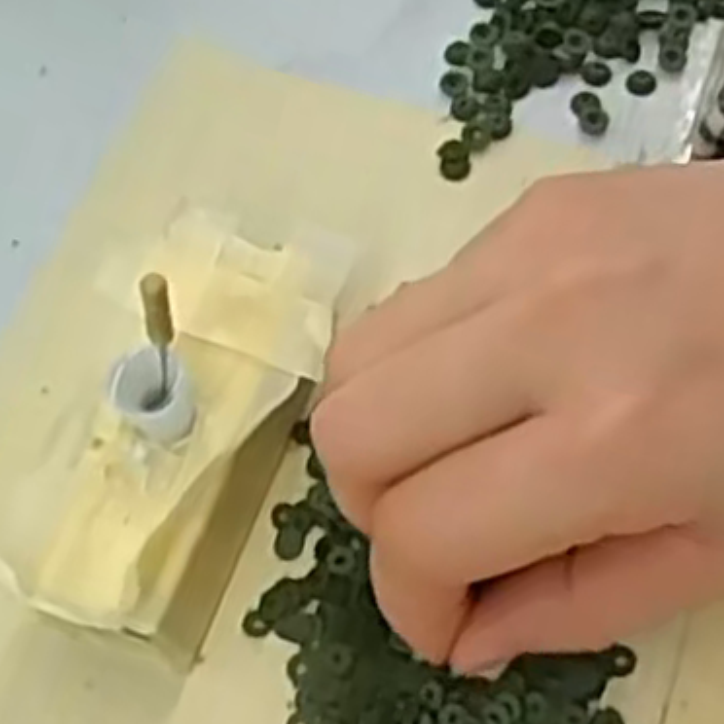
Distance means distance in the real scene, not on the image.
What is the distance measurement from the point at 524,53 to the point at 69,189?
11.4 centimetres

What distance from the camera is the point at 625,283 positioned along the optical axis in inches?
8.11

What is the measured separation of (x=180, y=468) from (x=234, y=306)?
0.034 metres

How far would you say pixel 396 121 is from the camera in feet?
1.007

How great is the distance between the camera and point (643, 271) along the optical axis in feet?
0.683

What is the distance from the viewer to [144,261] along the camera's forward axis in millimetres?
259

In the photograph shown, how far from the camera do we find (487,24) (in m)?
0.312

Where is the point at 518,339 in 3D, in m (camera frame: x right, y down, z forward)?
(0.025, -0.004, 0.207)

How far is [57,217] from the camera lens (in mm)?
306

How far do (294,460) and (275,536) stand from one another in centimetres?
1.6

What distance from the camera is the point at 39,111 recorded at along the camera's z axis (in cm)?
31.8

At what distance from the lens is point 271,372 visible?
9.73 inches

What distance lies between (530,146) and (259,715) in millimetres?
142

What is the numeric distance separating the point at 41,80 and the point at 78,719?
6.09 inches

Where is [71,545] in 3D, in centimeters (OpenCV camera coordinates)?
(-5.2, 3.3, 23.8)

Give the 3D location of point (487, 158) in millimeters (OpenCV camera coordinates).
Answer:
(30, -48, 300)

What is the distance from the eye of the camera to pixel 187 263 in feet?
0.844

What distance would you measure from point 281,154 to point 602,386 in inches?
5.30
